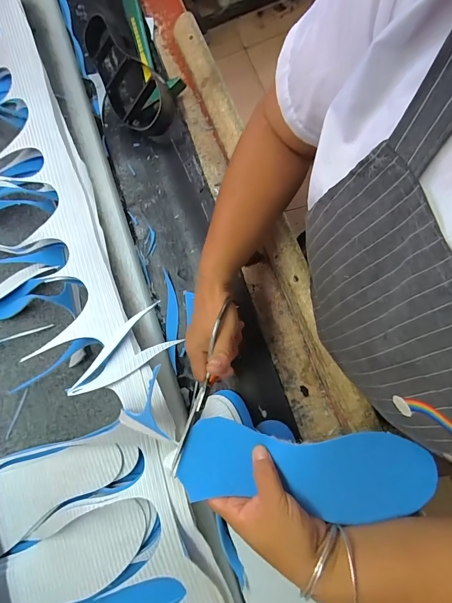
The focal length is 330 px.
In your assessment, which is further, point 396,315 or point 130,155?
point 130,155

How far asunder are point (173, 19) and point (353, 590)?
2.687ft

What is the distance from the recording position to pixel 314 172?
0.269 m

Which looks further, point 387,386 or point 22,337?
point 22,337

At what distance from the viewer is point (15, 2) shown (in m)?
0.502

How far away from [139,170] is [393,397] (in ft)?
1.642

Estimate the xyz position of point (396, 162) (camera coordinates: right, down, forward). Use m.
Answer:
(0.104, -0.085, 0.200)

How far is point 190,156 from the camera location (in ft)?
1.720

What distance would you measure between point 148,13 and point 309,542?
0.809 meters

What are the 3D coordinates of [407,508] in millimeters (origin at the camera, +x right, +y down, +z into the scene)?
(181, 207, 328)

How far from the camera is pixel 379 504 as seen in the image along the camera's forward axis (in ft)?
1.078

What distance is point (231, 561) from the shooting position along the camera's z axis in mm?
405

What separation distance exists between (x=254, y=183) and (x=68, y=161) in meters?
0.311

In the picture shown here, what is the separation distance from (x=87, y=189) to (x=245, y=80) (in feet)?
5.342

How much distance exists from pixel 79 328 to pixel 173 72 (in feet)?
1.519

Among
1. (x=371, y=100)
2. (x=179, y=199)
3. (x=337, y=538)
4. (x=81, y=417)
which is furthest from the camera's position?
(x=179, y=199)

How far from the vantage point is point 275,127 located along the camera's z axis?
35.4 centimetres

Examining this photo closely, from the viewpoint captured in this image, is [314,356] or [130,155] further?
[130,155]

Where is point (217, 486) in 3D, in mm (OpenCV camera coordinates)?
(-9, 186, 330)

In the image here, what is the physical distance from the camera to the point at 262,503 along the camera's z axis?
307 mm

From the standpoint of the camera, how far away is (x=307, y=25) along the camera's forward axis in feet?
0.939

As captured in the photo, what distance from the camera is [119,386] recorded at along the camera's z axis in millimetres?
378

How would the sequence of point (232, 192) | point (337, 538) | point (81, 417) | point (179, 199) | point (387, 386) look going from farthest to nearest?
point (179, 199) → point (81, 417) → point (232, 192) → point (337, 538) → point (387, 386)
